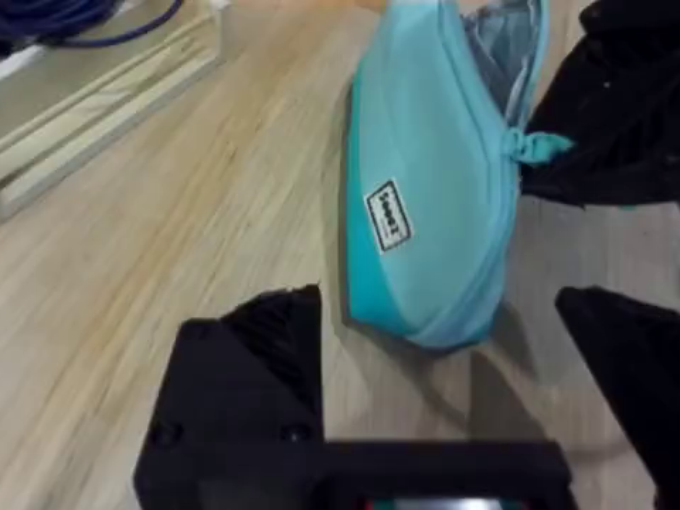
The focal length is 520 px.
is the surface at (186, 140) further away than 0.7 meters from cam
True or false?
False.

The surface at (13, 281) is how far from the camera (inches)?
9.3 inches.

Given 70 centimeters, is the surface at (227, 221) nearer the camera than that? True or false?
True.

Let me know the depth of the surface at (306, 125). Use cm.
33.4 centimeters.

